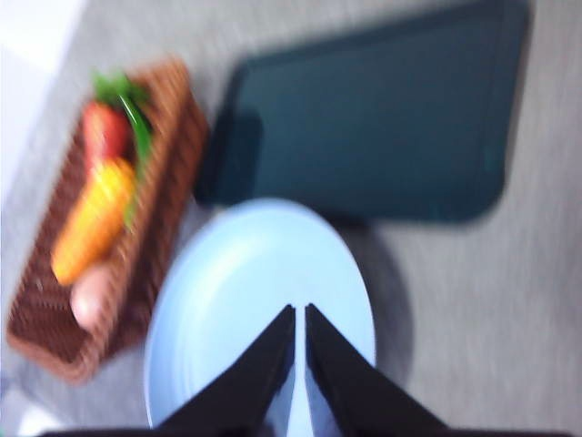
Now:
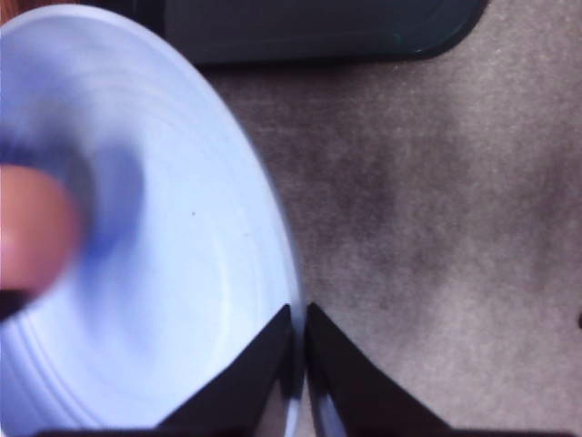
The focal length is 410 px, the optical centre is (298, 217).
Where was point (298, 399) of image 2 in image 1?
on the gripper
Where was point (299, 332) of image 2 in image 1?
on the gripper
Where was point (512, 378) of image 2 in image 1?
out of view
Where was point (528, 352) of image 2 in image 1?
out of view
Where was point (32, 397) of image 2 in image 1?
out of view
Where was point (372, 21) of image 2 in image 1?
[418, 200]
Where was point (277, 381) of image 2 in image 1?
on the gripper
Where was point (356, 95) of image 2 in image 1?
[404, 251]
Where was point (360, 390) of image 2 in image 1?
on the gripper
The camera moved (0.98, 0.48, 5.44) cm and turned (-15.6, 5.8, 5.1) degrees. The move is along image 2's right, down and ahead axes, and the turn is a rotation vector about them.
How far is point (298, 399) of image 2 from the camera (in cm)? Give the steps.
Same point in image 1: it moves with the camera, so can't triangulate
Depth by eye ≈ 10.3 cm
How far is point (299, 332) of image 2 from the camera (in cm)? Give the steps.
Same point in image 1: it moves with the camera, so can't triangulate
Depth by eye ≈ 10.7 cm
